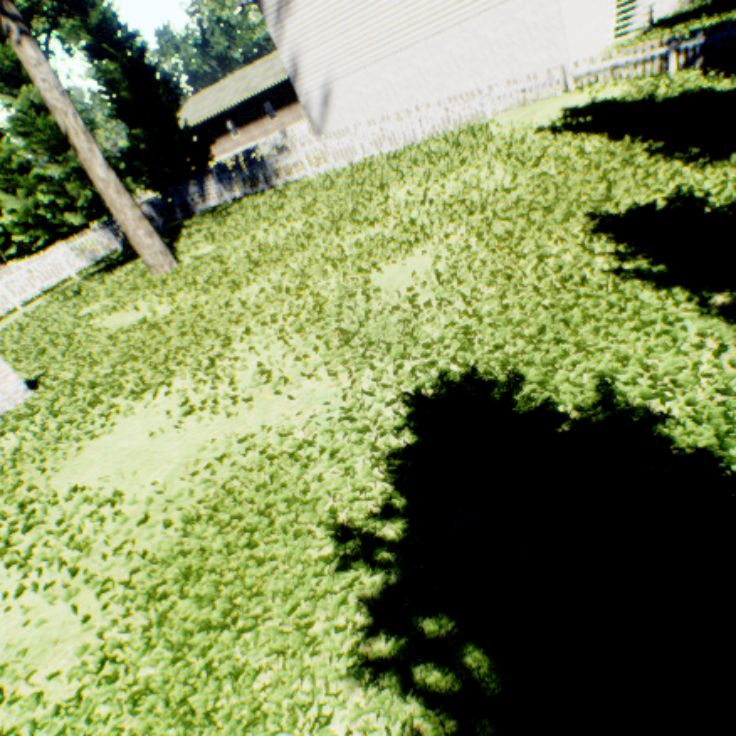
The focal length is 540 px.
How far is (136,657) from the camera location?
13.8ft

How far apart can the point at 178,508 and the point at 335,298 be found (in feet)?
14.7

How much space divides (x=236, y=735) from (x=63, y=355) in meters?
11.5

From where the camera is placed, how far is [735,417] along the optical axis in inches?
169

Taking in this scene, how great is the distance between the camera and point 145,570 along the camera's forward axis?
5064mm

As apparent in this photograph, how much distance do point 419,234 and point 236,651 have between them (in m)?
7.94

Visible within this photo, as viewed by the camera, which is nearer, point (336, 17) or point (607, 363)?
point (607, 363)

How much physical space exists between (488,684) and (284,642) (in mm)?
1524

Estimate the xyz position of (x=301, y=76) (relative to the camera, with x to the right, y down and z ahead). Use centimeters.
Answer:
(-240, -1094, 2172)

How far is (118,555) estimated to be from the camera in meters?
5.40

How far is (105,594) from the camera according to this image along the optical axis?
502 centimetres

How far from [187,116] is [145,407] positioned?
56.3 meters

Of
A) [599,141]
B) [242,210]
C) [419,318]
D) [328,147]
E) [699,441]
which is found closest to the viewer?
[699,441]

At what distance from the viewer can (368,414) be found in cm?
607

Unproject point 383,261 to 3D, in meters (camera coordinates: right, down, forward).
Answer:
(0.32, -1.87, 9.79)

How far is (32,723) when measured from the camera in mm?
3991

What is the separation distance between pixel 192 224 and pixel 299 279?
15990mm

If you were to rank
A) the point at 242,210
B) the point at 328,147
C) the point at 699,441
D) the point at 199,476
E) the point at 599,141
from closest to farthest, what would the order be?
1. the point at 699,441
2. the point at 199,476
3. the point at 599,141
4. the point at 242,210
5. the point at 328,147

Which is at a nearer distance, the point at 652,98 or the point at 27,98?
the point at 652,98

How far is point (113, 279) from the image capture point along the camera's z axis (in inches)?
759

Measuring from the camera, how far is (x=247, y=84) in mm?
51321

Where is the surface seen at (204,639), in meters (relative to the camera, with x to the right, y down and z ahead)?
(-1.26, 2.10, 4.14)

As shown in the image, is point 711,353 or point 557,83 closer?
point 711,353
